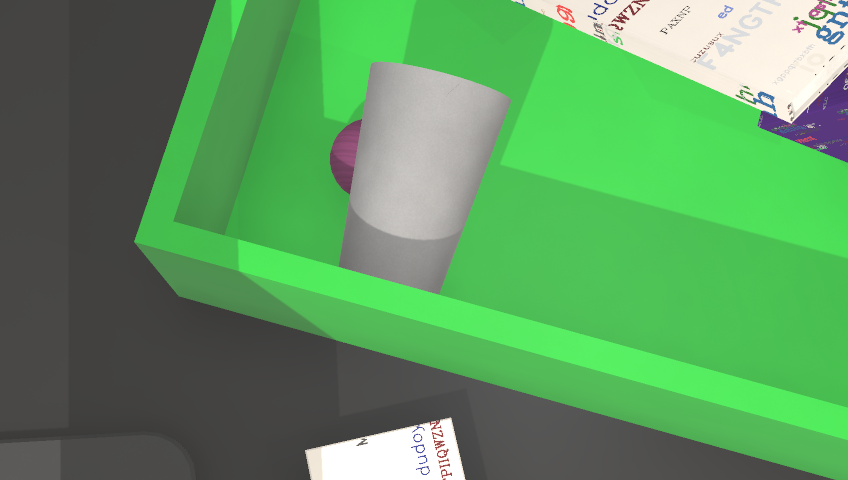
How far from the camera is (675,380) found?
0.612m

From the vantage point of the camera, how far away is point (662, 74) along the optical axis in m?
0.769

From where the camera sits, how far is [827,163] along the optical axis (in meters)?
0.757

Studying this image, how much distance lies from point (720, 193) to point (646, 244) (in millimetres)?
49

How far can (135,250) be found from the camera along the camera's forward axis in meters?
0.748

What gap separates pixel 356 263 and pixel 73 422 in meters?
0.179

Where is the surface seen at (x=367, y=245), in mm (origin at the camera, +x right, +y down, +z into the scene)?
(-26, 3, 664)

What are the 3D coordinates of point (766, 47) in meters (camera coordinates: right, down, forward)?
(0.147, -0.083, 0.608)

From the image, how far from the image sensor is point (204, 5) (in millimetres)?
781

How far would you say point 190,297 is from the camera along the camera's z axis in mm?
735

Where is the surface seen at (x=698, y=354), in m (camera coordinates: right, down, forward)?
(0.142, 0.059, 0.733)

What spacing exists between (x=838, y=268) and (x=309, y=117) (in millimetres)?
291

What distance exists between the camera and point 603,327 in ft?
2.414

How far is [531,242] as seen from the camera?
29.38 inches

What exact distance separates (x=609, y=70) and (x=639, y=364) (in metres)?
0.214

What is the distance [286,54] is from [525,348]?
0.246m

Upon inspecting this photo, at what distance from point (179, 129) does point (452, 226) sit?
135mm

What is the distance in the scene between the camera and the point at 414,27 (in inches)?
30.51
